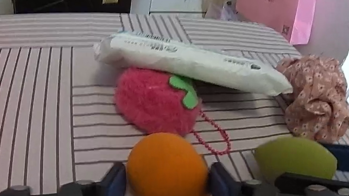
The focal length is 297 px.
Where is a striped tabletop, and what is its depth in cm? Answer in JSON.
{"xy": [25, 94], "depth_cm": 20.4}
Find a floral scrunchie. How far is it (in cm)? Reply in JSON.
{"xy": [316, 102], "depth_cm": 19.6}
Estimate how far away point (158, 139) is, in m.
0.138
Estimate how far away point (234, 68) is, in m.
0.187
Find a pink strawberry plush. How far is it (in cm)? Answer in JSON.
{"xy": [155, 102], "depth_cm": 17.8}
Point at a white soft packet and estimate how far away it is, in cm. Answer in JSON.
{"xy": [191, 57], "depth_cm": 18.7}
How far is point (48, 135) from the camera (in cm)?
18.0
